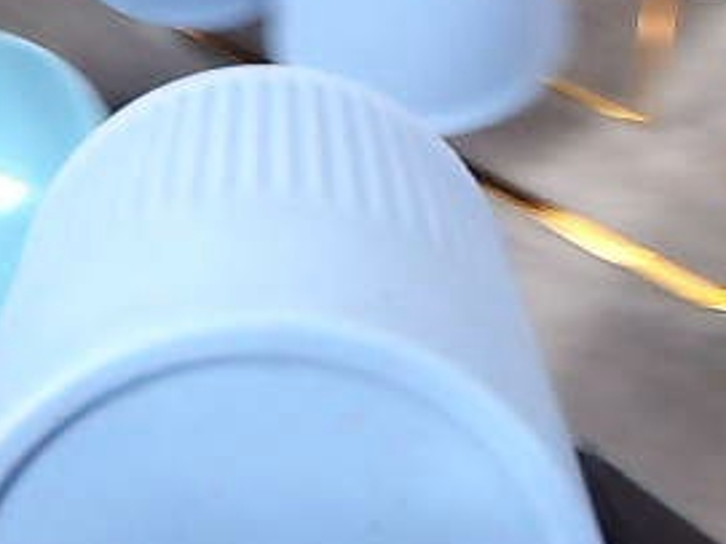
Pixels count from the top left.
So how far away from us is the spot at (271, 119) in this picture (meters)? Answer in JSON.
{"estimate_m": 0.121}
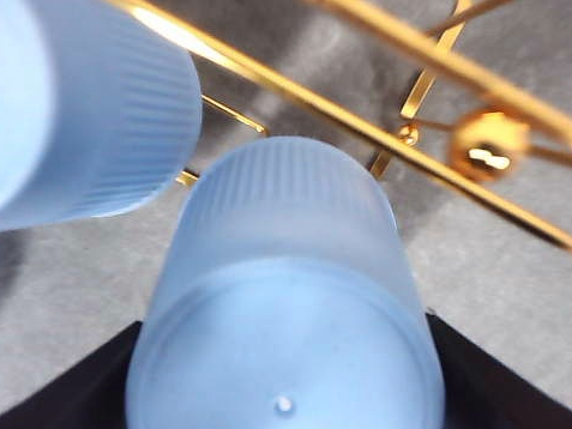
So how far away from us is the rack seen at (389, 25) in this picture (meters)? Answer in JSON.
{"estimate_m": 0.219}
